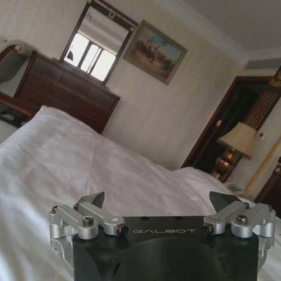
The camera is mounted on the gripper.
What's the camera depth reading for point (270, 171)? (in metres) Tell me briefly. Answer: The camera's distance to point (270, 171) comes out to 2.34 meters.
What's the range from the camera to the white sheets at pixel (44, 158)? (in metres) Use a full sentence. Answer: In this image, the depth of the white sheets at pixel (44, 158) is roughly 0.85 meters.
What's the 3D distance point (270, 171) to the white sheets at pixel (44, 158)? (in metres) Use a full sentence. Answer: The vector from point (270, 171) to the white sheets at pixel (44, 158) has a length of 2.27 meters.
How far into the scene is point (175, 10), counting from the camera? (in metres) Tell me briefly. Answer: Along the camera's viewing axis, point (175, 10) is 3.31 meters out.
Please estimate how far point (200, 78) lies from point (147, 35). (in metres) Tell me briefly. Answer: Between point (200, 78) and point (147, 35), the distance is 1.04 meters.
